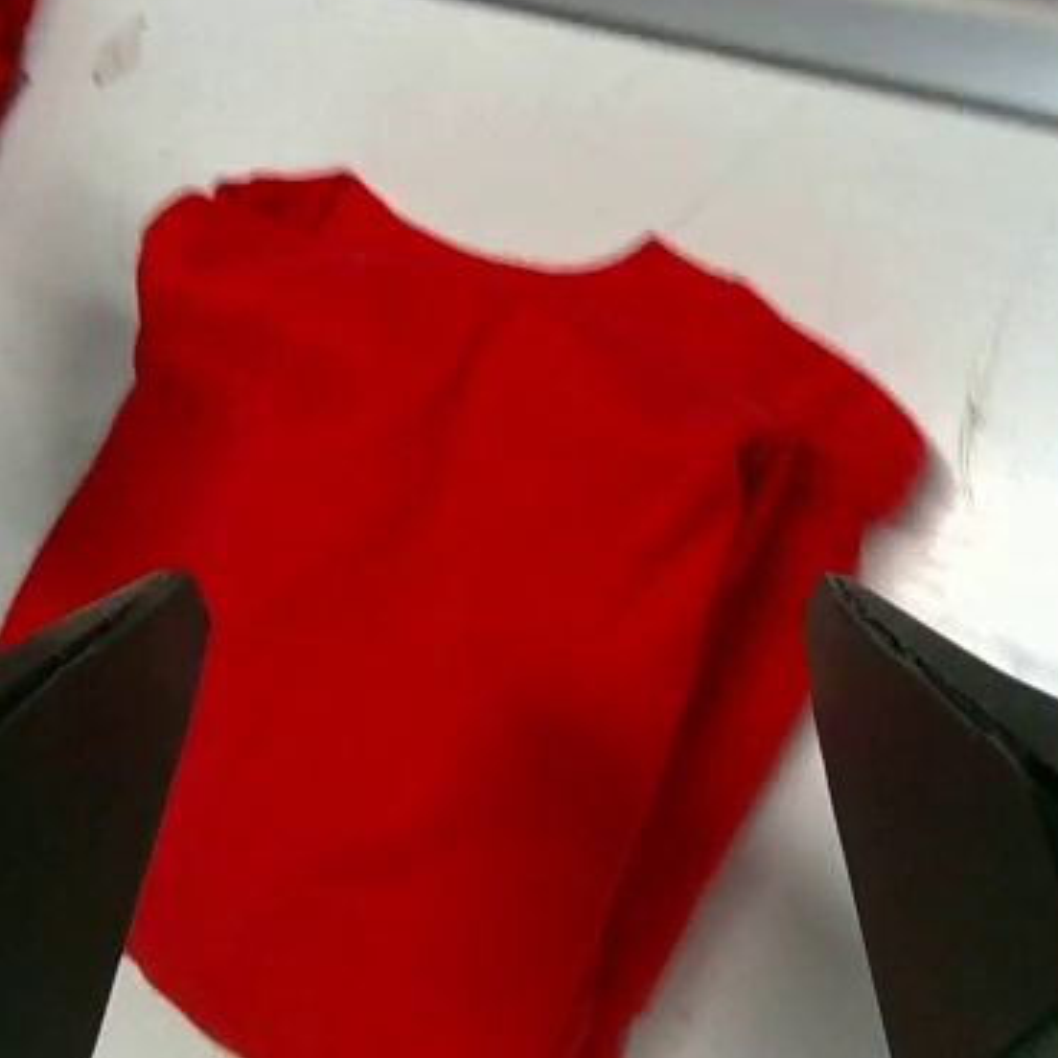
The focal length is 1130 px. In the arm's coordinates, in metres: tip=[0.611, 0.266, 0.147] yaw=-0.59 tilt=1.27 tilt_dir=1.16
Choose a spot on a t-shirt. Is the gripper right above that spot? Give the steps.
T-shirt: pixel (467, 691)
Where the gripper would land: (800, 708)
Offset right in the image ≈ -0.072 m
Offset up in the image ≈ 0.006 m
Image right, in the arm's axes = (cos(yaw), sin(yaw)) = (cos(-0.59), sin(-0.59)) = (0.831, -0.556)
Image up, in the arm's axes = (-sin(yaw), cos(yaw)) = (0.556, 0.831)
Move = offset right × image right + offset up × image up = -0.072 × (0.831, -0.556) + 0.006 × (0.556, 0.831) = (-0.056, 0.045) m
Goal = tip + move = (0.611, 0.266) + (-0.056, 0.045) = (0.555, 0.311) m
Distance to move = √((-0.056)² + 0.045²) = 0.072 m
Lined up (within 0.02 m)? 0.072 ≥ 0.02, so no
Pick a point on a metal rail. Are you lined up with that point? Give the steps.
Metal rail: pixel (780, 12)
Where the gripper would land: (800, 708)
Offset right in the image ≈ 0.007 m
Offset up in the image ≈ 0.185 m
Image right, in the arm's axes = (cos(yaw), sin(yaw)) = (cos(-0.59), sin(-0.59)) = (0.831, -0.556)
Image up, in the arm's axes = (-sin(yaw), cos(yaw)) = (0.556, 0.831)
Move = offset right × image right + offset up × image up = 0.007 × (0.831, -0.556) + 0.185 × (0.556, 0.831) = (0.109, 0.150) m
Goal = tip + move = (0.611, 0.266) + (0.109, 0.150) = (0.720, 0.416) m
Distance to move = √(0.109² + 0.150²) = 0.185 m
Lined up (within 0.02 m)? 0.185 ≥ 0.02, so no
